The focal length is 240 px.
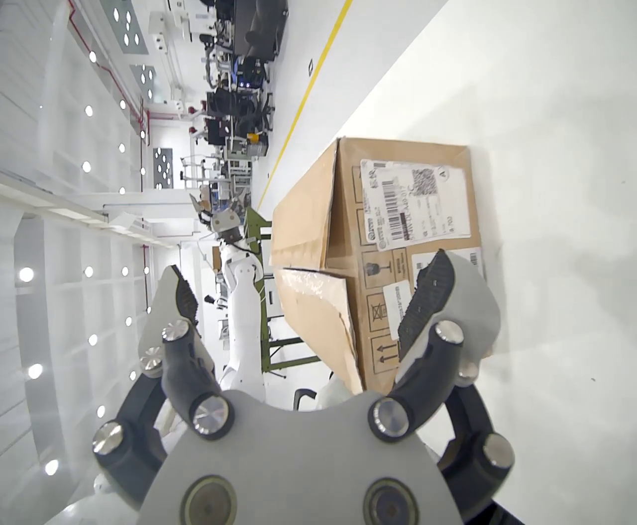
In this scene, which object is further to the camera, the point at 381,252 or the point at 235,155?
the point at 235,155

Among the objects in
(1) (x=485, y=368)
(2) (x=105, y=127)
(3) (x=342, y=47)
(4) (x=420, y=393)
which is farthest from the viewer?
(2) (x=105, y=127)

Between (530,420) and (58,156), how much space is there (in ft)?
20.219

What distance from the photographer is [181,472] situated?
0.047 meters

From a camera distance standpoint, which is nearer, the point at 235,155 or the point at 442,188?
the point at 442,188

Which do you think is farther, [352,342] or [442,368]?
[352,342]

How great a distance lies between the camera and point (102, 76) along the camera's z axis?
468.8 cm

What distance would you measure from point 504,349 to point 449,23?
1.229ft

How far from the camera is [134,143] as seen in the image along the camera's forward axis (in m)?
5.919

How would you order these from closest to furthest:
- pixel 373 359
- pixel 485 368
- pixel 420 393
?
pixel 420 393, pixel 373 359, pixel 485 368

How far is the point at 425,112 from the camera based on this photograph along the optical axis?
0.303 meters

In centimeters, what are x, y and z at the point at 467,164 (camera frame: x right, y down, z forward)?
(17.4, -9.8, 24.8)

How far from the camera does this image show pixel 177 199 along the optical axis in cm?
509.0

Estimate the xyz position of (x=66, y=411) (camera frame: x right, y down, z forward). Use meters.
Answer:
(-4.166, 2.751, 3.720)

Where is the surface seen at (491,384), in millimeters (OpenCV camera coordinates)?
(211, 149, 252)

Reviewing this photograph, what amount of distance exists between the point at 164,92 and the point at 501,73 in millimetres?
7494

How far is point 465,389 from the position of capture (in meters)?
0.075

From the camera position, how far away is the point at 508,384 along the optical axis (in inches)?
9.21

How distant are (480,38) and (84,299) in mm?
6374

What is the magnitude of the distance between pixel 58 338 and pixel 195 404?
590.6 cm

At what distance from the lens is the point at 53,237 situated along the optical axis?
3.974 m

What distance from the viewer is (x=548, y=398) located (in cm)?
19.6

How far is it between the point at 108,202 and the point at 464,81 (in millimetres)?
6277
